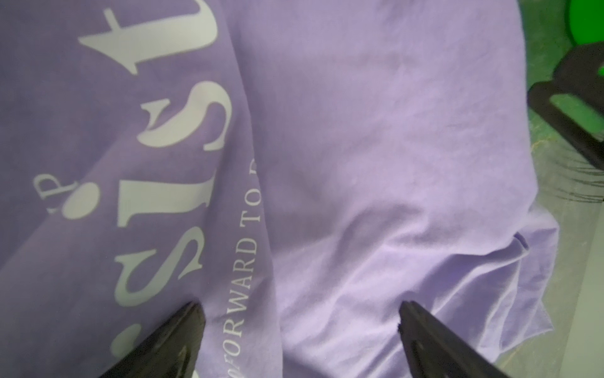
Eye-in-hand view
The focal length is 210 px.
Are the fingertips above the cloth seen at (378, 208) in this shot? No.
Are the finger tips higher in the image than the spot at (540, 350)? Yes.
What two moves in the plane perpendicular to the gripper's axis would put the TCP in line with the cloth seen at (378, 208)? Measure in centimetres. Right: 4.6 cm, up: 2.4 cm.
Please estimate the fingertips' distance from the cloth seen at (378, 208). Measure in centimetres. 6.8 cm.
